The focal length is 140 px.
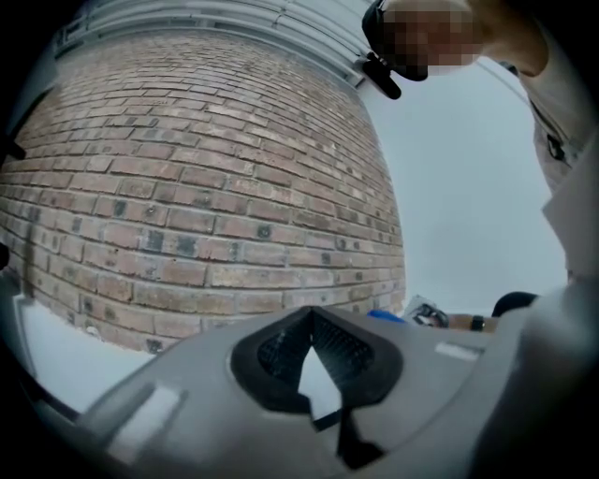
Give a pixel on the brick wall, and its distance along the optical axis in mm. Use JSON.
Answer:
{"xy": [186, 186], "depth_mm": 266}

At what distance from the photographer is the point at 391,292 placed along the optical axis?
58.4 centimetres

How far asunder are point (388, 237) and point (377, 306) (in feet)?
1.114

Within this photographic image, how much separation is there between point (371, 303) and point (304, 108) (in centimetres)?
92.5

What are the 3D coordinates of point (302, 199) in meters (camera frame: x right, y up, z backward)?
(-0.006, 0.118, -0.425)

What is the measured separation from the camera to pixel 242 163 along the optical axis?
0.347m

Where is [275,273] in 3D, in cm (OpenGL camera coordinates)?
(-7.3, -9.0, -34.2)

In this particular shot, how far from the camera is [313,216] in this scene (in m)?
0.433

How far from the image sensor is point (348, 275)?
46.1 cm

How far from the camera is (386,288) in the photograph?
0.563 metres

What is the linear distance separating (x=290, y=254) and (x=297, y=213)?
0.122 m

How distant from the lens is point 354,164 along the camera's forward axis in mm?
618

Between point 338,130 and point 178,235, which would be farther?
point 338,130

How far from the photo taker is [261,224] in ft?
1.139

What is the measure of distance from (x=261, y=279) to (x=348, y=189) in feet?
1.549

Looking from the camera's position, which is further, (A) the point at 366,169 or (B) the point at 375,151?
(B) the point at 375,151

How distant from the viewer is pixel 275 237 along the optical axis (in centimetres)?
36.0
